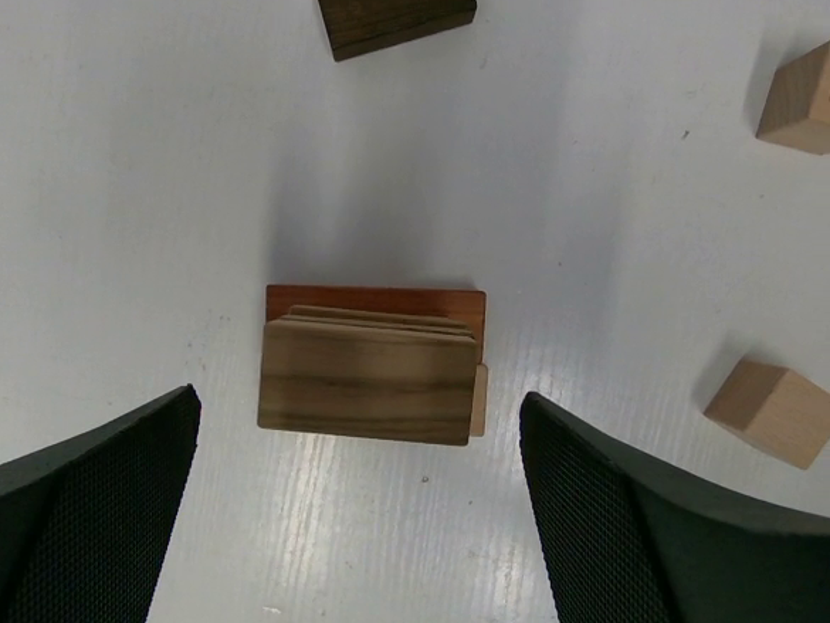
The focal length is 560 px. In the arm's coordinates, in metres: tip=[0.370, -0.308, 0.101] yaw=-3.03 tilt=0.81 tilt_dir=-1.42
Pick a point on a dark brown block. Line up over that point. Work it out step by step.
Dark brown block: pixel (366, 21)
Going straight down, the gripper lands at: (357, 396)
Gap right in the picture ≈ -0.003 m
Gap up in the picture ≈ 0.134 m
Picture right, in the arm's axes = (cos(yaw), sin(yaw)) = (cos(-3.03), sin(-3.03)) = (-0.994, -0.111)
Picture up, in the arm's axes = (-sin(yaw), cos(yaw)) = (0.111, -0.994)
Move = gap right × picture right + gap up × picture up = -0.003 × (-0.994, -0.111) + 0.134 × (0.111, -0.994) = (0.018, -0.133) m
Goal = tip + move = (0.370, -0.308) + (0.018, -0.133) = (0.388, -0.441) m
Distance to move = √(0.018² + (-0.133)²) = 0.134 m
Already lined up (within 0.02 m)? 0.134 ≥ 0.02, so no
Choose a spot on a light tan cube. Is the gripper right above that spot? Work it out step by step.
Light tan cube: pixel (779, 412)
Going straight down, the gripper lands at: (357, 396)
Gap right in the picture ≈ 0.158 m
Gap up in the picture ≈ -0.016 m
Picture right, in the arm's axes = (cos(yaw), sin(yaw)) = (cos(-3.03), sin(-3.03)) = (-0.994, -0.111)
Picture up, in the arm's axes = (-sin(yaw), cos(yaw)) = (0.111, -0.994)
Move = gap right × picture right + gap up × picture up = 0.158 × (-0.994, -0.111) + (-0.016) × (0.111, -0.994) = (-0.159, -0.002) m
Goal = tip + move = (0.370, -0.308) + (-0.159, -0.002) = (0.211, -0.310) m
Distance to move = √((-0.159)² + (-0.002)²) = 0.159 m
Lined up (within 0.02 m)? 0.159 ≥ 0.02, so no
